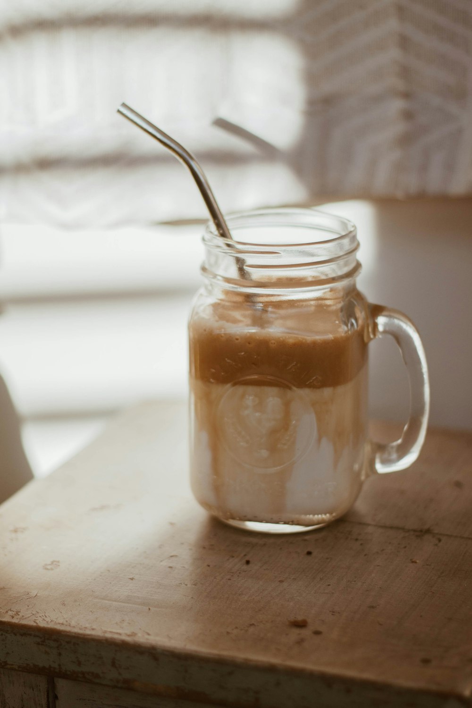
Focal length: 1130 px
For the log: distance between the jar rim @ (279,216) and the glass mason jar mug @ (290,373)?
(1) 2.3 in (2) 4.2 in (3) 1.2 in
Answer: 2
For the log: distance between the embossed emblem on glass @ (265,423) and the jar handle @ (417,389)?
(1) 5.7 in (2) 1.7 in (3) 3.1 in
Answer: 3
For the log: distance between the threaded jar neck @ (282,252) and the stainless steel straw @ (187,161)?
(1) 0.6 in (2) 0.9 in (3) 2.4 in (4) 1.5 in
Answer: 3
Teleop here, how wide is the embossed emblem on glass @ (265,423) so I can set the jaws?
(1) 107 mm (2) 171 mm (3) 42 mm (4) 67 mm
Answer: 3
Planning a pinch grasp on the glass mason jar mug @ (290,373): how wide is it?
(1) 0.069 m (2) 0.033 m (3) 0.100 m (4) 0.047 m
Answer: 3
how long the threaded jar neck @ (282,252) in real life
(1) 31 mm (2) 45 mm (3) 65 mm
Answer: 3
